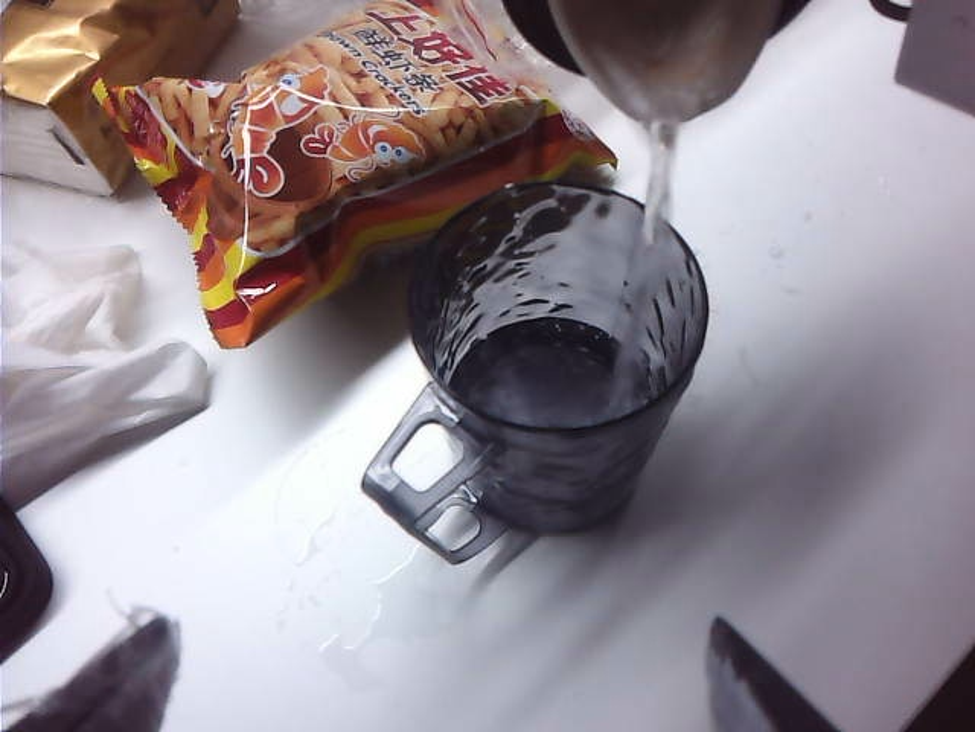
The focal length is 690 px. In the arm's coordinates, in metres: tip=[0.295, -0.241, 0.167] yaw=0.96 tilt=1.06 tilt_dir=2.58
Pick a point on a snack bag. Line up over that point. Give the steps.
Snack bag: at (352, 145)
Spot straight below the gripper: (505, 731)
Offset right in the picture ~ -0.052 m
Offset up in the picture ~ 0.179 m
Picture right, in the arm's axes = (cos(yaw), sin(yaw)) = (cos(0.96), sin(0.96)) = (0.574, 0.819)
Picture up, in the arm's axes = (-sin(yaw), cos(yaw)) = (-0.819, 0.574)
Move = offset right * picture right + offset up * picture up = -0.052 * (0.574, 0.819) + 0.179 * (-0.819, 0.574) = (-0.176, 0.060) m
Goal = tip + move = (0.295, -0.241) + (-0.176, 0.060) = (0.119, -0.181) m
Length of the move = sqrt((-0.176)**2 + 0.060**2) = 0.186 m
Lined up before the move (within 0.02 m)? 0.186 >= 0.02, so no
